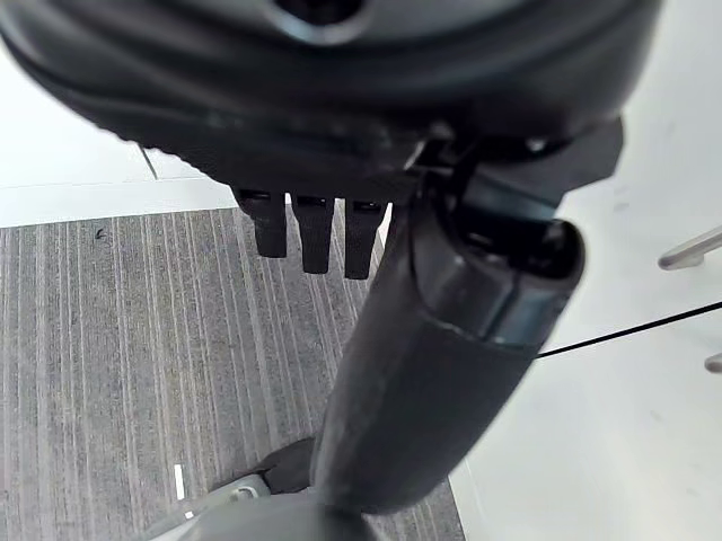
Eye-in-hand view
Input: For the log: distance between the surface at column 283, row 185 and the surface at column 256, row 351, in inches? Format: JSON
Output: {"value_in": 23.0}
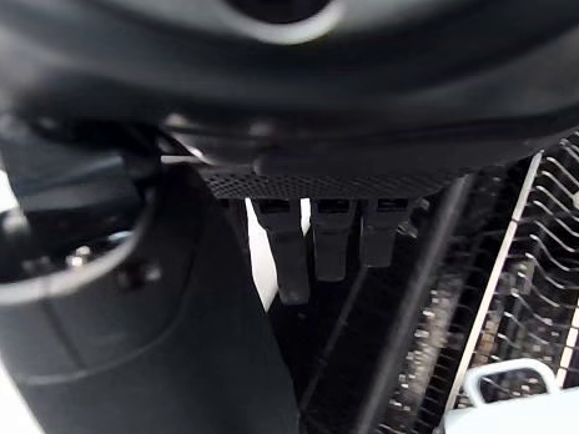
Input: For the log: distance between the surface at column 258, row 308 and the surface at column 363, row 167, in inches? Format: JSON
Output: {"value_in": 1.4}
